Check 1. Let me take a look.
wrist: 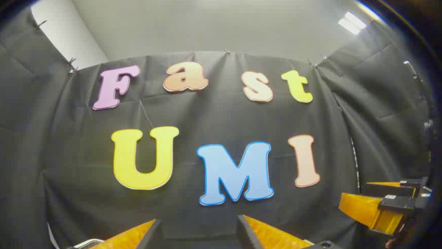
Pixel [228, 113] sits 877 mm from the camera.
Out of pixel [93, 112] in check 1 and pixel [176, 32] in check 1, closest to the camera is pixel [93, 112] in check 1.
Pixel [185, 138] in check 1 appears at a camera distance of 779 mm.
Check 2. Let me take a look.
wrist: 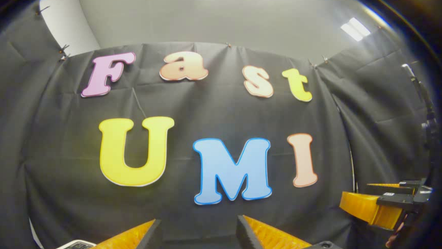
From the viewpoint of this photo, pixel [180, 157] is 660 mm away.
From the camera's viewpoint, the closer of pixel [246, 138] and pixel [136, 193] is pixel [136, 193].
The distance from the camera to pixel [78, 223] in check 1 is 444 mm.
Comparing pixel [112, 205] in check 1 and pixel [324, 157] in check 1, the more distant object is pixel [324, 157] in check 1.
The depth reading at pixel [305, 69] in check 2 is 1150 mm.
